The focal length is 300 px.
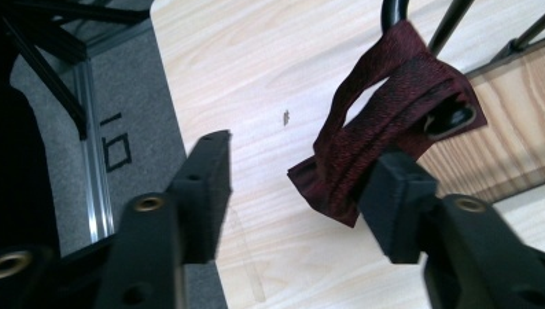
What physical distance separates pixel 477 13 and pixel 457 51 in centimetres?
4.1

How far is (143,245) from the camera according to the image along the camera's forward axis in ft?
0.199

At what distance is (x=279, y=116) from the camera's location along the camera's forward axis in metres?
0.297

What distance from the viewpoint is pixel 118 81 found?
1.146 m

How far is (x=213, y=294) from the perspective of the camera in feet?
2.917

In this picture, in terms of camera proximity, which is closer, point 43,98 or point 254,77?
point 254,77

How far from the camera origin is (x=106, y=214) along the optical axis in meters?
1.037

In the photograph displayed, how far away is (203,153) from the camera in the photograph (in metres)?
0.096

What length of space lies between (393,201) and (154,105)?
43.99 inches

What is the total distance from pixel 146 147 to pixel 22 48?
505mm

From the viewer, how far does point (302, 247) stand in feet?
0.869

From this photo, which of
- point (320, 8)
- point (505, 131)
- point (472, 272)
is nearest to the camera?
point (472, 272)

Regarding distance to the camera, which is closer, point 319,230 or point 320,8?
point 319,230

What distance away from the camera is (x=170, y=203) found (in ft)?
0.242

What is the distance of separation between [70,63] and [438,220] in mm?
1471

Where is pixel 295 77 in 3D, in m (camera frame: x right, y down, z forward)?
(0.024, -0.078, 0.301)

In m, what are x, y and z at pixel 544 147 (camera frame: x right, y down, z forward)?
(0.210, -0.005, 0.229)

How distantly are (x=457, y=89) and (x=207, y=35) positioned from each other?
11.72 inches

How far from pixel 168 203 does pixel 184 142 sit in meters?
0.254

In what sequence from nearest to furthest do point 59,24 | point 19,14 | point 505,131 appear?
1. point 505,131
2. point 19,14
3. point 59,24

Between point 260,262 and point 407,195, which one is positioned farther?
point 260,262

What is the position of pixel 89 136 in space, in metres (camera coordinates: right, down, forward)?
(-0.693, -0.068, 1.124)

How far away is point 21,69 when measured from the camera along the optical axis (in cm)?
128.8
